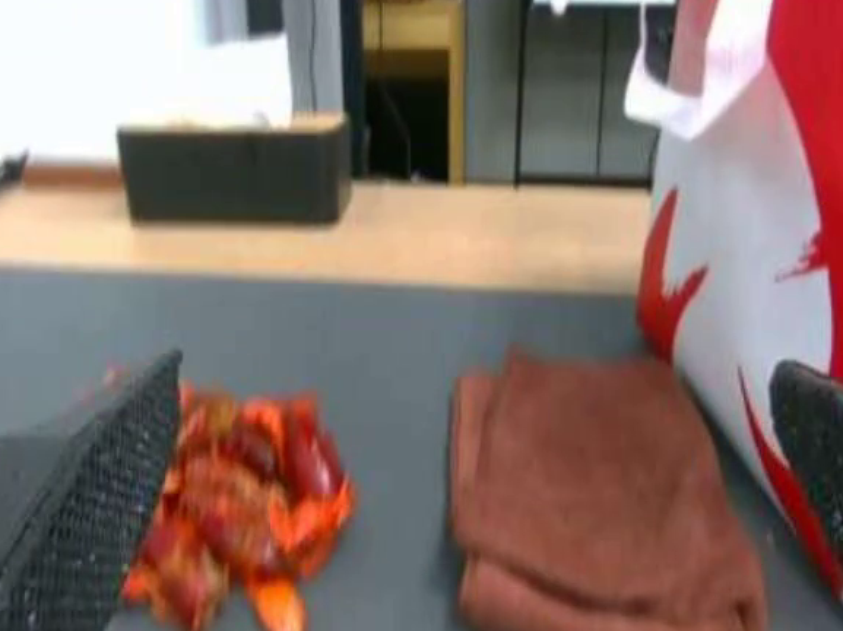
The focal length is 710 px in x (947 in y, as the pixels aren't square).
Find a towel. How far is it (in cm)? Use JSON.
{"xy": [602, 541], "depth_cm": 32.4}
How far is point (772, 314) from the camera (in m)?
0.342
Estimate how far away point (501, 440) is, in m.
0.390
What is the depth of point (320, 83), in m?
1.224
